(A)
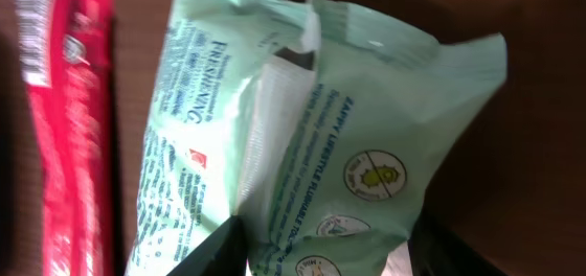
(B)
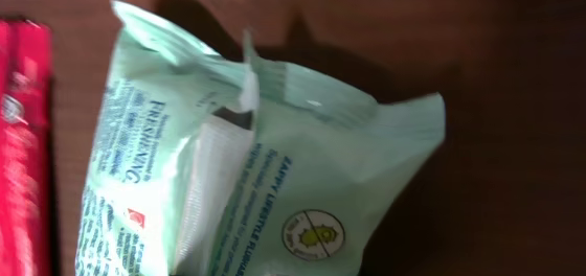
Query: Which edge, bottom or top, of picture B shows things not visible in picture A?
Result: top
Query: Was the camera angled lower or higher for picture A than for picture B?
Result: lower
